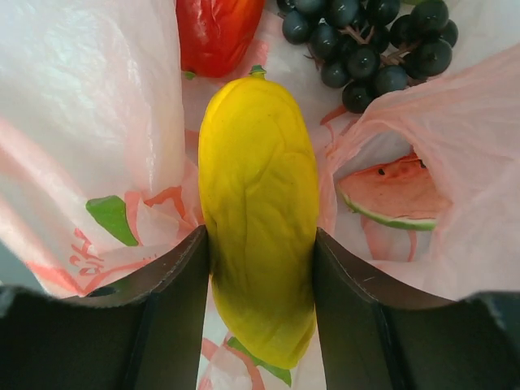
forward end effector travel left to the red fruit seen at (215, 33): 8.9cm.
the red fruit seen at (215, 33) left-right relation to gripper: Left.
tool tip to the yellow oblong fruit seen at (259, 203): 3.7cm.
